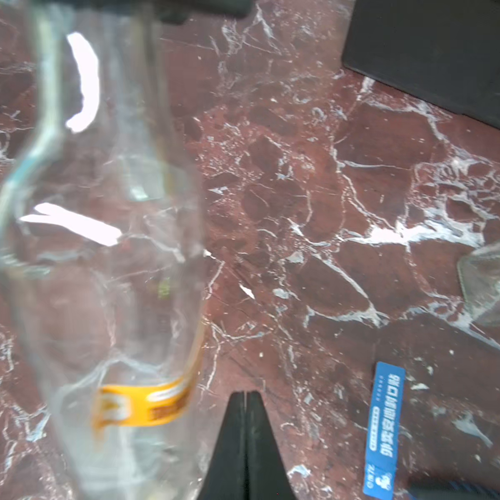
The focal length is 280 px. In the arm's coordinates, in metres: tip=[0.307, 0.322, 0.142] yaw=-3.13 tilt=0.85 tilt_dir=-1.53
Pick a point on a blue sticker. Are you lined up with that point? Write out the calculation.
Blue sticker: pixel (390, 376)
Where the gripper would land if it went straight down: (249, 385)
Gap right in the image ≈ 0.104 m
Gap up in the image ≈ 0.007 m
Image right, in the arm's axes = (cos(yaw), sin(yaw)) = (cos(-3.13), sin(-3.13)) = (-1.000, -0.012)
Image up, in the arm's axes = (-sin(yaw), cos(yaw)) = (0.012, -1.000)
Move = gap right · image right + gap up · image up = 0.104 · (-1.000, -0.012) + 0.007 · (0.012, -1.000) = (-0.104, -0.008) m
New position = tip + move = (0.307, 0.322) + (-0.104, -0.008) = (0.203, 0.314) m
Distance to move = √((-0.104)² + (-0.008)²) = 0.104 m
Lined up (within 0.02 m)? 0.104 ≥ 0.02, so no
